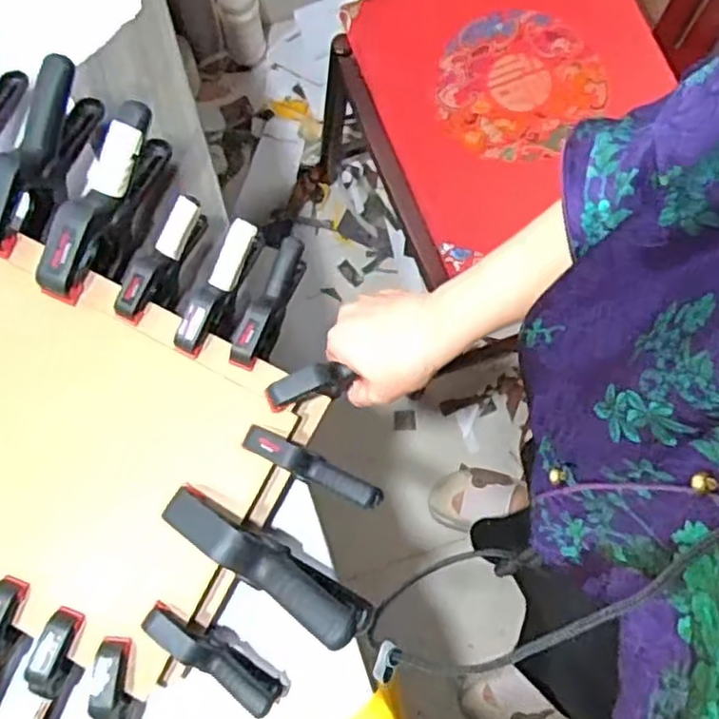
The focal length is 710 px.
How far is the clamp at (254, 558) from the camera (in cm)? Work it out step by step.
Edge pixels: (171, 500), (357, 631)
Real size ≈ 17.1 cm
Apparent size = √((357 − 171)² + (631 − 500)²) = 228 px
Depth = focal length × real size ÷ apparent size = 710 × 17.1 ÷ 228 = 53.3 cm
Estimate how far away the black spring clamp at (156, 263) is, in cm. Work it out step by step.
Edge pixels: (192, 197), (130, 321)
Real size ≈ 11.9 cm
Apparent size = √((192 − 130)² + (321 − 197)²) = 139 px
Depth = focal length × real size ÷ apparent size = 710 × 11.9 ÷ 139 = 60.8 cm
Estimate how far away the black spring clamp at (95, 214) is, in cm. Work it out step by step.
Edge pixels: (152, 113), (46, 293)
Real size ≈ 17.9 cm
Apparent size = √((152 − 46)² + (293 − 113)²) = 209 px
Depth = focal length × real size ÷ apparent size = 710 × 17.9 ÷ 209 = 60.8 cm
